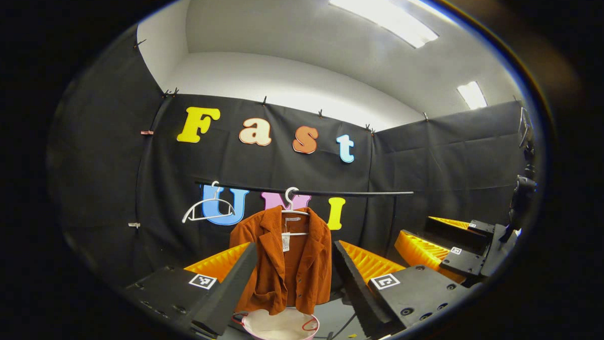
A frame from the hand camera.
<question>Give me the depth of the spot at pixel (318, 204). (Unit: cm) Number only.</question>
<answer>119.9</answer>
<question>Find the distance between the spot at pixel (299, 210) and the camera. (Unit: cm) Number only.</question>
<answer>59.3</answer>
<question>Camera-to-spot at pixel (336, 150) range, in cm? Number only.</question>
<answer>132.6</answer>
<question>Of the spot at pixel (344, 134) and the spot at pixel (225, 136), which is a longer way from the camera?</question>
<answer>spot at pixel (344, 134)</answer>
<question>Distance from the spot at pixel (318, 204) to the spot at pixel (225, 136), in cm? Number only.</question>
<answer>89.2</answer>
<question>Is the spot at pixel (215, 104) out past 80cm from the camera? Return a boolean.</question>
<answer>True</answer>
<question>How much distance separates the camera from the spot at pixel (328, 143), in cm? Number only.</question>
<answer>131.5</answer>
